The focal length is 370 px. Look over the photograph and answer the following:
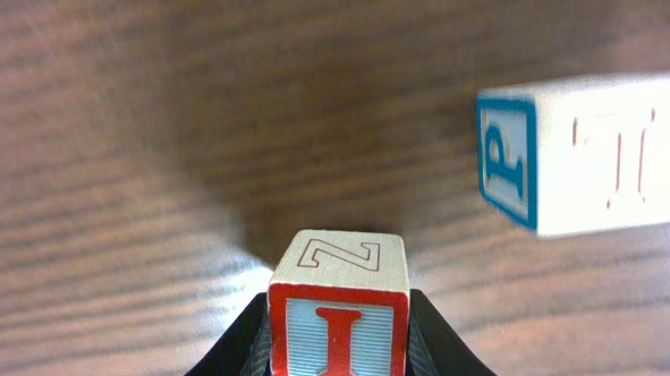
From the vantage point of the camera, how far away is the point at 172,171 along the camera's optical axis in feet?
0.330

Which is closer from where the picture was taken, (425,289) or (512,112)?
(512,112)

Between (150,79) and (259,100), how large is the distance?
28 millimetres

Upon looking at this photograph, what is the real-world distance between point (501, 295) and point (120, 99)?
0.123 metres

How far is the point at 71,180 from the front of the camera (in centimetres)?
10.0

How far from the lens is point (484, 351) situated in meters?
0.120

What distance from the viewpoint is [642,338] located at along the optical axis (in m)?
0.120

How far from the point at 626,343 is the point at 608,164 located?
3.36 inches

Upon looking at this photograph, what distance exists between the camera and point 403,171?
4.04 inches

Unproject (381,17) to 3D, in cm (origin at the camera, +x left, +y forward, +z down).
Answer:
(-1.2, 9.2, -4.3)

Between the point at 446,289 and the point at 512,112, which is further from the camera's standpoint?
the point at 446,289

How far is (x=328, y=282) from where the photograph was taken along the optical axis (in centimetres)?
7.8

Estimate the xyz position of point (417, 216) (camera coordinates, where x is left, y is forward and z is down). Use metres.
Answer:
(-0.024, 0.106, 0.008)

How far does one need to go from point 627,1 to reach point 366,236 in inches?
3.53

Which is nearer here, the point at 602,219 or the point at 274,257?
the point at 602,219

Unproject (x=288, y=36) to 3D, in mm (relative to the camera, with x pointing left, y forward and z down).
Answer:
(12, 92, -38)

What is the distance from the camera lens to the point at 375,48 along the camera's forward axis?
0.308 ft

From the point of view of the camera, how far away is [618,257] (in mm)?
112

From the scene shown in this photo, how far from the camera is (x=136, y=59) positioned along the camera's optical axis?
0.092 m

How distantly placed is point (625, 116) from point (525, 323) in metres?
0.074
